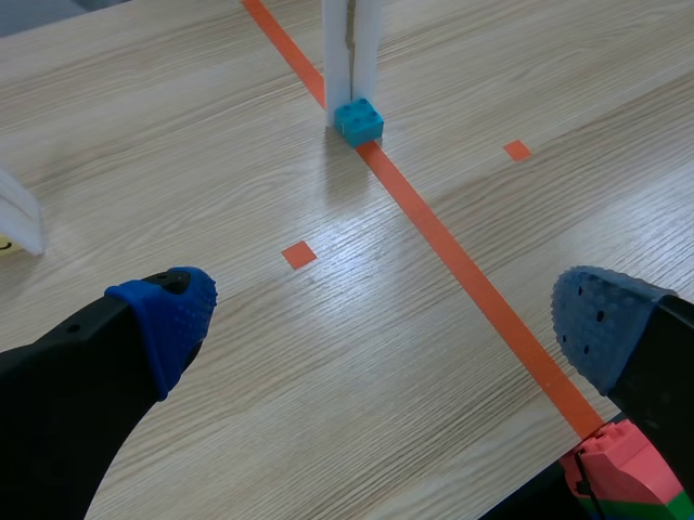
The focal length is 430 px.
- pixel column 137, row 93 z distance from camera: 0.396 m.
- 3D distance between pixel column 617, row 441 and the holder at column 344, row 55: 0.310 m.
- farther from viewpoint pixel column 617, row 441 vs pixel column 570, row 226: Pixel column 570, row 226.
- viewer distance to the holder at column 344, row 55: 0.317 m.
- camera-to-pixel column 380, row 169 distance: 0.356 m.
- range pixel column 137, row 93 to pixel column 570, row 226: 0.400 m.
